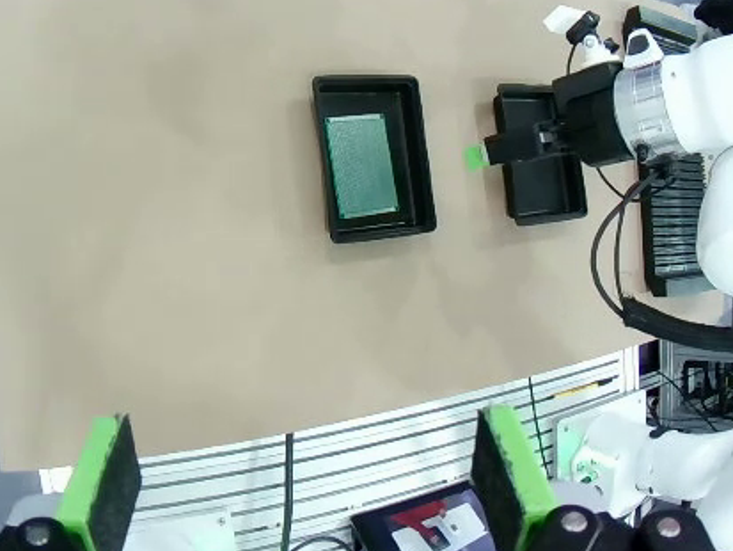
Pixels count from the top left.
- Taking 500 mm as the threshold, is the spot at <630, 335> beyond it from the camera? Answer in JSON.
- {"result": true}
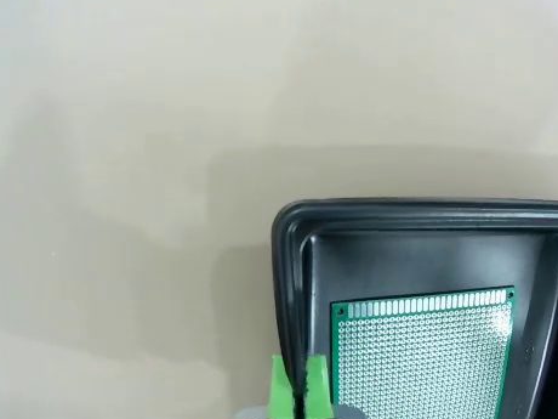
- Taking 200 mm as the threshold, is the spot at <329, 276> beyond it from the camera? Answer in JSON.
- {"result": false}
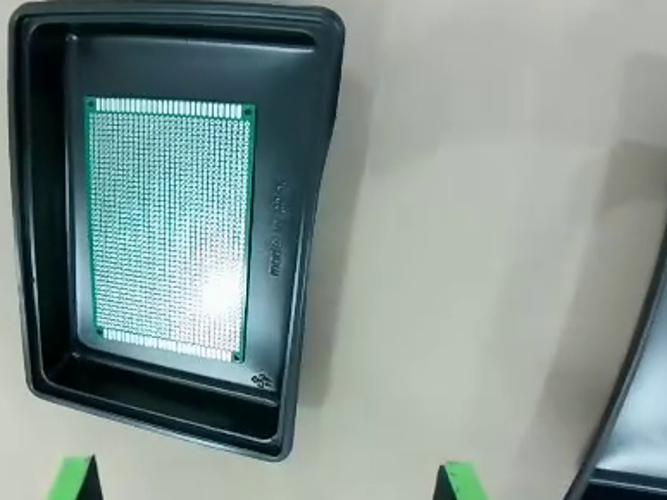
- Taking 450 mm as the threshold, is the spot at <38, 347> beyond it from the camera? Answer in JSON.
- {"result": false}
